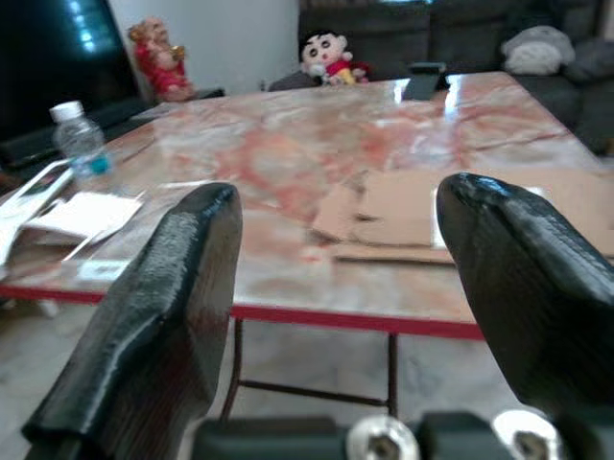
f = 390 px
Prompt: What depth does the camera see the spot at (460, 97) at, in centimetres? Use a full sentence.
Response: The estimated depth of the spot at (460, 97) from the camera is 80.7 centimetres.

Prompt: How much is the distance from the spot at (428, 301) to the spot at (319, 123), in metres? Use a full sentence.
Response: In the real scene, the spot at (428, 301) and the spot at (319, 123) are separated by 0.545 metres, point to point.

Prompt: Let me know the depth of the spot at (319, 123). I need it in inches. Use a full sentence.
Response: Relative to the camera, the spot at (319, 123) sits at a depth of 30.4 inches.

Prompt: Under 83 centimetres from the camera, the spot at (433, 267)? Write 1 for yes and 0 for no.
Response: 1

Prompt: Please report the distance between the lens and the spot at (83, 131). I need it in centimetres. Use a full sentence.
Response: The distance from the camera to the spot at (83, 131) is 52.9 centimetres.

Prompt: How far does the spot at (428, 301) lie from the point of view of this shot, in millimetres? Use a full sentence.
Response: The distance from the camera to the spot at (428, 301) is 297 millimetres.

